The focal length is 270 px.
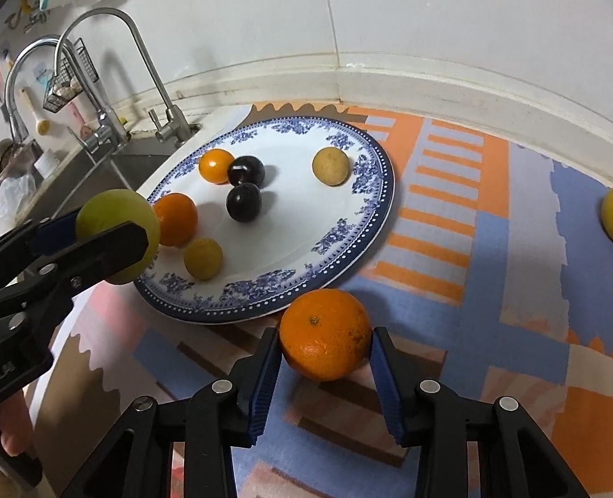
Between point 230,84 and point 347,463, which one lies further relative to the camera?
point 230,84

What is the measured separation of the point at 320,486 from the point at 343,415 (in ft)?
0.125

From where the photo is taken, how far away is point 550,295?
0.114 meters

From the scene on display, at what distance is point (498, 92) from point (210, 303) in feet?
1.009

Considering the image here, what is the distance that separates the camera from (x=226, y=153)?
218 millimetres

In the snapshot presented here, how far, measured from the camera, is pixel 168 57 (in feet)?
1.154

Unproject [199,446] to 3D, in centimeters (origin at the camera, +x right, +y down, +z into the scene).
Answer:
(-2.5, 4.4, 4.7)

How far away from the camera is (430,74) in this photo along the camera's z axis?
222 mm

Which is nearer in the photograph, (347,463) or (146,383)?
(347,463)

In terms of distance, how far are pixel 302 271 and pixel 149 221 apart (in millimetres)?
86

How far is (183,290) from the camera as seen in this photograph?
0.161m

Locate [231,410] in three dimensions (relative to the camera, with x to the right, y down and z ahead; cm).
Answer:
(-2.2, 4.5, 6.6)

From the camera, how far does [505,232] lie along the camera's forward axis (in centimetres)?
14.7

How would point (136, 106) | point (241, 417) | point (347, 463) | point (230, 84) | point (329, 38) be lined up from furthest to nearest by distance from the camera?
point (136, 106), point (230, 84), point (329, 38), point (347, 463), point (241, 417)

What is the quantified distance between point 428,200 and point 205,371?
0.591ft

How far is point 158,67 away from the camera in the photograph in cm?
37.9

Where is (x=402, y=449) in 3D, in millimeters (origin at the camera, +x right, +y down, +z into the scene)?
(42, 90, 94)

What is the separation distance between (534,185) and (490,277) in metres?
0.110

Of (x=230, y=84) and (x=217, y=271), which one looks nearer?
(x=217, y=271)

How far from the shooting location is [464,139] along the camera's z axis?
0.678 feet

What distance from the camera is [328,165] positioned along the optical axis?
7.31 inches

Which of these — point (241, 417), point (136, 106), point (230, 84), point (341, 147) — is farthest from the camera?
point (136, 106)

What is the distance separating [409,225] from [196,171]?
20.4cm
